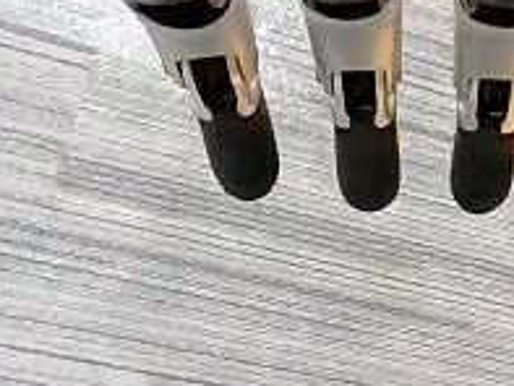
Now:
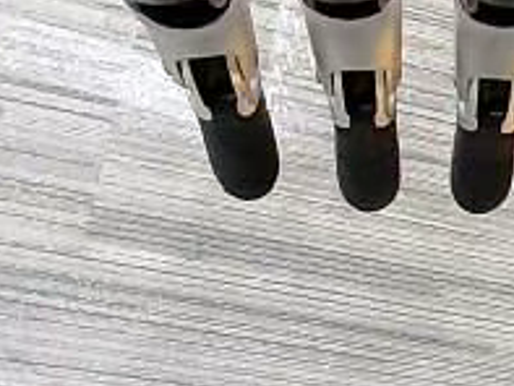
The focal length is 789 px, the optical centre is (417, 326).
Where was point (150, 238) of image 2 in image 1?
[122, 192]
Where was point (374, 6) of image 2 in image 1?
on the gripper
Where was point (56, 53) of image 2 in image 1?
out of view
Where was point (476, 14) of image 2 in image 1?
on the gripper
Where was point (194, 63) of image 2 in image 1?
on the gripper
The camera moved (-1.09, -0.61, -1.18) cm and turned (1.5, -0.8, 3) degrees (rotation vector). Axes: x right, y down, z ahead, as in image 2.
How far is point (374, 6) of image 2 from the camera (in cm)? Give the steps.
Same point in image 1: it moves with the camera, so can't triangulate
Estimated depth: about 12.5 cm
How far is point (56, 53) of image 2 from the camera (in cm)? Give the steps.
Same point in image 1: out of view, so can't triangulate
Estimated depth: about 65.1 cm
